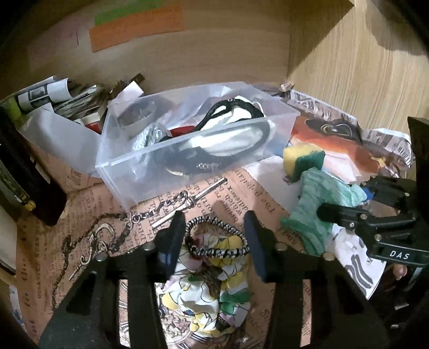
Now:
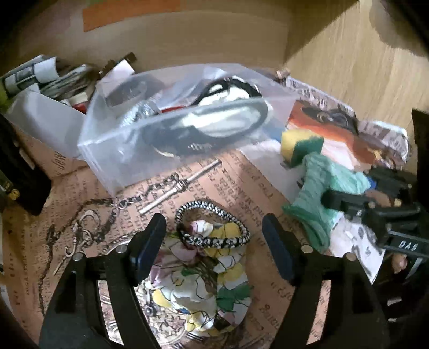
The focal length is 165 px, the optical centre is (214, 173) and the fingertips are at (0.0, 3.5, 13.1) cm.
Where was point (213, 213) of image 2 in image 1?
[219, 227]
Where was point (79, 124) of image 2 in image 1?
[93, 143]
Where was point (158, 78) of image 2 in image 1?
[166, 97]
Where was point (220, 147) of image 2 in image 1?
[226, 165]
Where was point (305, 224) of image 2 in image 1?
[302, 235]
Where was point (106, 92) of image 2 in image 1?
[117, 112]
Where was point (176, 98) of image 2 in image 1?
[185, 118]
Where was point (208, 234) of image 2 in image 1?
[213, 246]
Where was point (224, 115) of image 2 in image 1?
[228, 135]
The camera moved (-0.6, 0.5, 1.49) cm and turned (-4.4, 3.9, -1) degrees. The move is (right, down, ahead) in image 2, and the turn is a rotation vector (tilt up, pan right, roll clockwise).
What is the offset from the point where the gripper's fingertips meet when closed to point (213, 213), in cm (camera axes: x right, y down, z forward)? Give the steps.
Match in image 1: (219, 227)
Lens distortion: small
Corrected for the turn = (219, 227) rotated by (4.4, -3.9, 1) degrees = (207, 213)
Parallax in x = 207 − 213 = -6 px, too small to triangulate
Estimated depth ≈ 14.6 cm
Right of the camera = (x − centre x) × depth / focal length = (213 − 214) × 14.6 / 165 = -0.1 cm
Down from the camera = (y − centre y) × depth / focal length = (213 − 173) × 14.6 / 165 = 3.5 cm
From the fingertips = (right, down, depth) − fingertips = (-0.1, 3.5, 14.6) − (0.0, 3.5, 13.1) = (-0.1, 0.0, 1.5) cm
Between the fingers? maybe
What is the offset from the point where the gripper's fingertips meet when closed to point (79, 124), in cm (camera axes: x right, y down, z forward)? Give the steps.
Match in image 1: (93, 143)
Lens distortion: too large to triangulate
Estimated depth ≈ 18.4 cm
Right of the camera ≈ -21.1 cm
Down from the camera ≈ -7.6 cm
From the fingertips = (right, down, depth) − fingertips = (-21.1, -7.6, 18.4) − (0.0, 3.5, 13.1) = (-21.1, -11.1, 5.3) cm
Between the fingers? no
